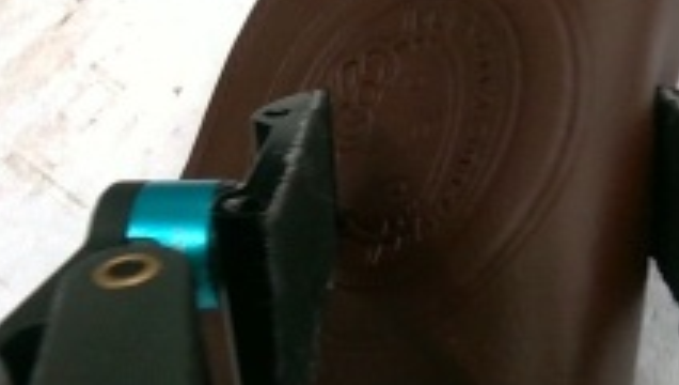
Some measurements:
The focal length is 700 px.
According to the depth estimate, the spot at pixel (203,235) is 8.5 cm from the camera.
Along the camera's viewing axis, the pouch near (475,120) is 10.0 cm out.
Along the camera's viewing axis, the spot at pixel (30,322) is 7.8 cm out.
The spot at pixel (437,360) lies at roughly 9.2 cm from the camera.
